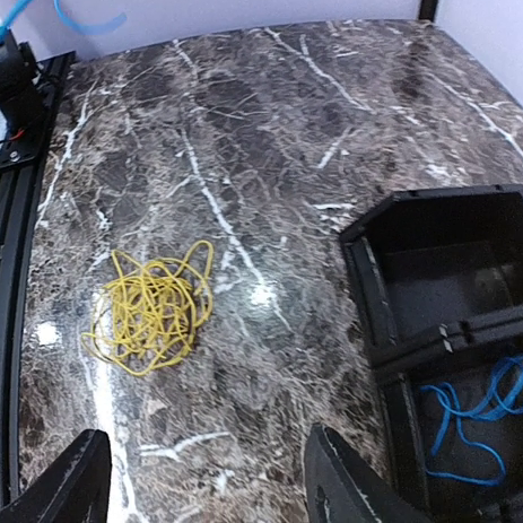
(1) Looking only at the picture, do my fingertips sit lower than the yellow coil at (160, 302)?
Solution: Yes.
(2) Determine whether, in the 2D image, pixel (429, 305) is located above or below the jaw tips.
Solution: Above.
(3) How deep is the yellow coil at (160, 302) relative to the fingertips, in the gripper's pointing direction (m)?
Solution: Around 0.222 m.
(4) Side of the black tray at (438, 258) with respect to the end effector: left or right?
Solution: Right.
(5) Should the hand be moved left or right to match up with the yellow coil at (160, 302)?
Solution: Left.
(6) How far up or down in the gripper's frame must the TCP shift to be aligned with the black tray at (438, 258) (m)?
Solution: 0.055 m down.
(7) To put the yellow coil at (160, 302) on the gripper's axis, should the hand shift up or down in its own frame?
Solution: Down.
